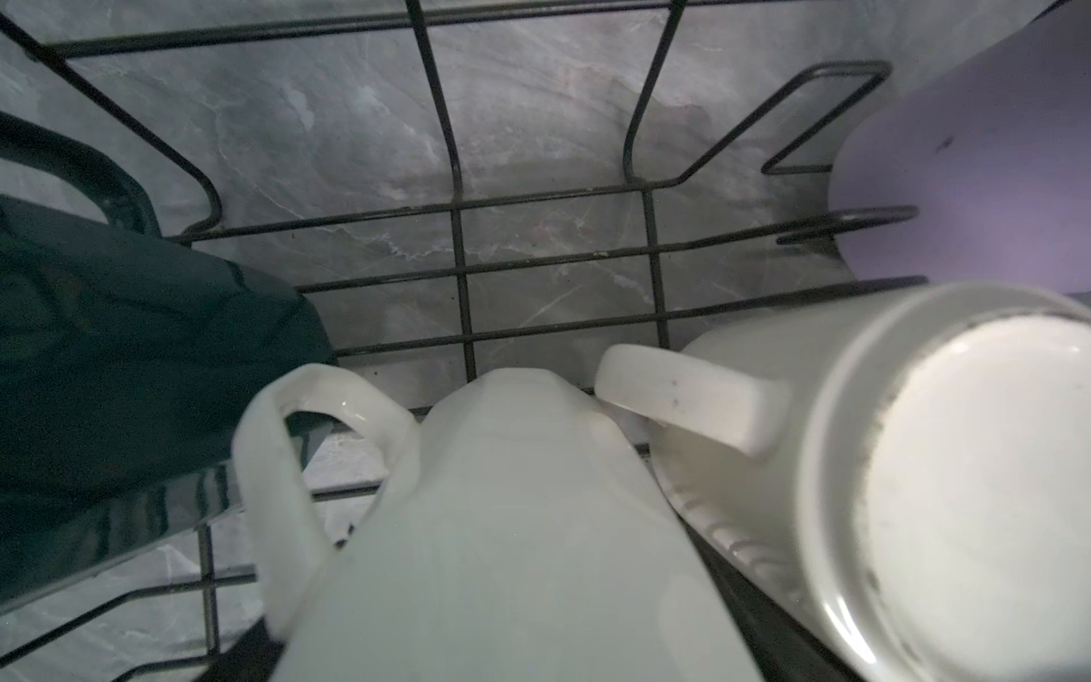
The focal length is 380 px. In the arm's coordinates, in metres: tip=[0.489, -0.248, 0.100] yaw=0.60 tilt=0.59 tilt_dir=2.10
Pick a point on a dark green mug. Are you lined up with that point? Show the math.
Dark green mug: pixel (118, 354)
Spot straight below the gripper: (512, 490)
Offset right in the image ~ -0.078 m
Offset up in the image ~ 0.047 m
Image right, in the arm's axes = (cos(yaw), sin(yaw)) = (cos(0.60), sin(0.60)) = (0.825, 0.565)
Image up, in the arm's axes = (-sin(yaw), cos(yaw)) = (-0.565, 0.825)
Move = offset right * image right + offset up * image up = -0.078 * (0.825, 0.565) + 0.047 * (-0.565, 0.825) = (-0.091, -0.005) m
New position = tip + move = (0.489, -0.248) + (-0.091, -0.005) = (0.398, -0.253) m
Distance to move = sqrt((-0.091)**2 + (-0.005)**2) = 0.091 m
Lined up (within 0.02 m)? 0.091 >= 0.02, so no
